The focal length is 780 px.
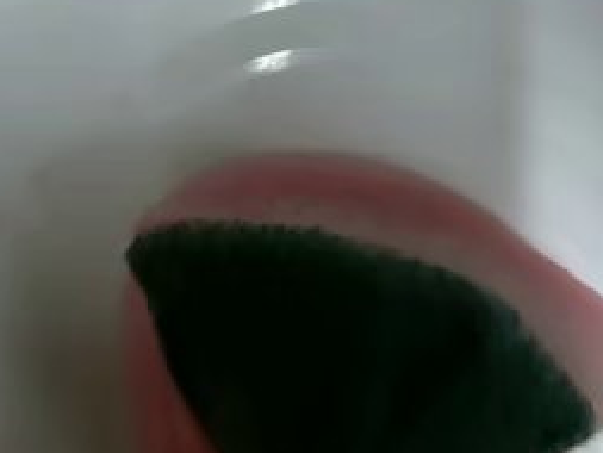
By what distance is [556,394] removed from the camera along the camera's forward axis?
0.314 feet

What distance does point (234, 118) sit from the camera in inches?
3.69

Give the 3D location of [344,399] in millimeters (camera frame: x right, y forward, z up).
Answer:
(5, 88, -20)

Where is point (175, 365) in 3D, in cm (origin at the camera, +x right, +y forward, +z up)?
(-1.5, 9.4, -1.7)

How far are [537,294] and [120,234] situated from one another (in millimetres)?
52

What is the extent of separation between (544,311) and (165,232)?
4.8 cm

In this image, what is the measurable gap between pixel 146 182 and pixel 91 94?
0.039 feet

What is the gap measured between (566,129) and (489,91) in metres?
0.011

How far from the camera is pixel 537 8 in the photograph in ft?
0.315

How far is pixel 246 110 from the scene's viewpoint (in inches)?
3.69

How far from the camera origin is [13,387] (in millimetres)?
96

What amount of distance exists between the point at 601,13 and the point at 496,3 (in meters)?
0.013

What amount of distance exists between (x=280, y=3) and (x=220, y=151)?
0.019 metres

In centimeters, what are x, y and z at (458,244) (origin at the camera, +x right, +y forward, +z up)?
(1.9, 9.5, -0.2)

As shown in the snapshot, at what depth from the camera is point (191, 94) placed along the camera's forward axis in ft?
0.306

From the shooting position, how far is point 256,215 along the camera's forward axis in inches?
3.76

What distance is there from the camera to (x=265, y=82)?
94 millimetres

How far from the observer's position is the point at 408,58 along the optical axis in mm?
95
